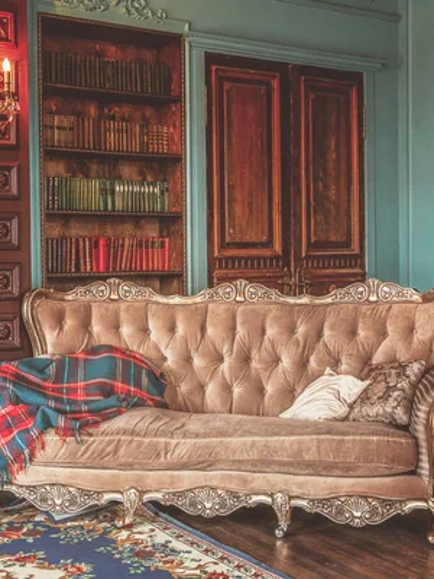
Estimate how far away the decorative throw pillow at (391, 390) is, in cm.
403.9
